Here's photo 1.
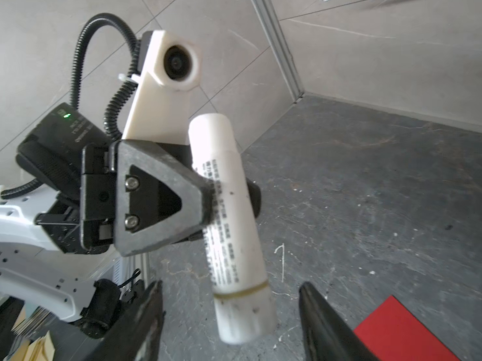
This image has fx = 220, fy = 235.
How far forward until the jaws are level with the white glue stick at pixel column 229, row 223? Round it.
0.01 m

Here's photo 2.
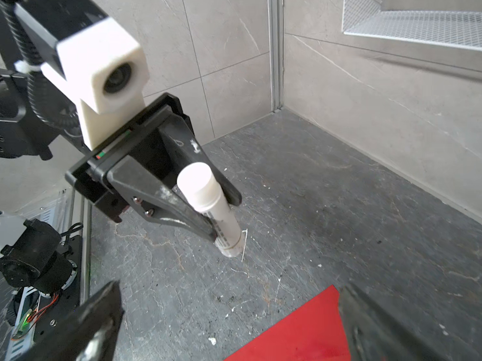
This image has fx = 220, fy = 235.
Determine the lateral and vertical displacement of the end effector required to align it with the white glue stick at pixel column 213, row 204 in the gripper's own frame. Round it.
left 0.01 m / up 0.00 m

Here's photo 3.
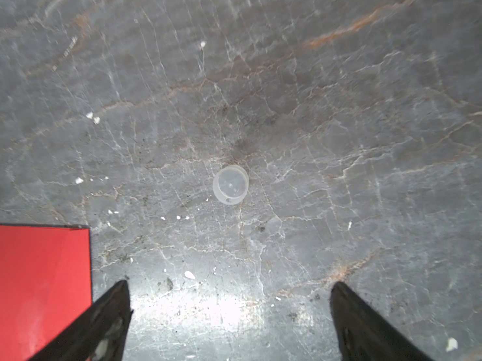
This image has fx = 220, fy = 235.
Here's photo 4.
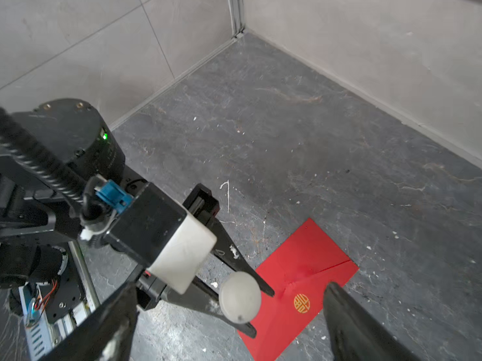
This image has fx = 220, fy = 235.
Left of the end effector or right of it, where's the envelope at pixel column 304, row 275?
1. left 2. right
2

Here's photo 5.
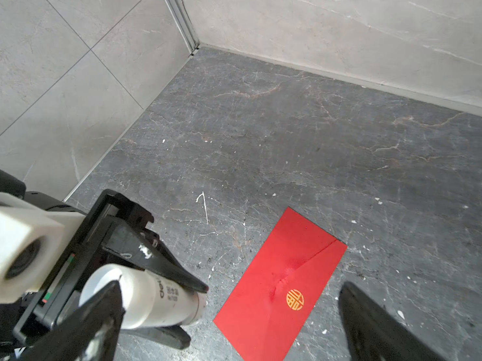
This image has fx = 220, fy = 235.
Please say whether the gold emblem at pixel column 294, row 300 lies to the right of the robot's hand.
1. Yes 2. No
1

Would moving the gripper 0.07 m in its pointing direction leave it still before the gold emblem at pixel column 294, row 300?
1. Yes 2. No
1

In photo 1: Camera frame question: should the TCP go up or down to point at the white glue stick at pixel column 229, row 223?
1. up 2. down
1

